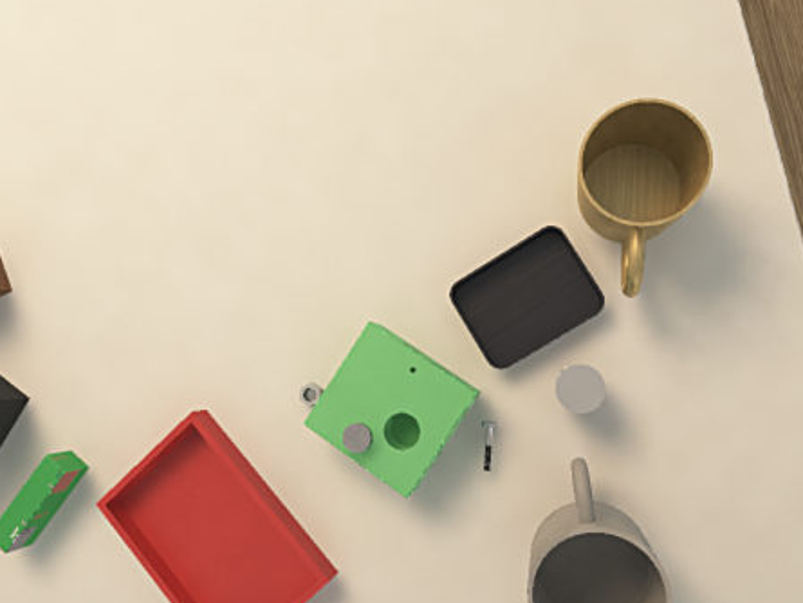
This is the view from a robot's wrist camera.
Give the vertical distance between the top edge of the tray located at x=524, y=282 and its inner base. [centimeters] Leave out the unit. 1.2
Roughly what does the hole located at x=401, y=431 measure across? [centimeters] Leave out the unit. 2.6
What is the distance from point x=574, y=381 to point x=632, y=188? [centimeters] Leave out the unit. 14.6
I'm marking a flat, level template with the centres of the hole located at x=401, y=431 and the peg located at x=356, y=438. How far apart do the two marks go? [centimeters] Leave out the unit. 3.1
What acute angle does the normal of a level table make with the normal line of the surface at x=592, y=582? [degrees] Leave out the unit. 0
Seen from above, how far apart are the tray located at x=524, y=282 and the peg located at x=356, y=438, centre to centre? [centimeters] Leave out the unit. 15.2
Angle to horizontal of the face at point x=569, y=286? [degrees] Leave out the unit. 0
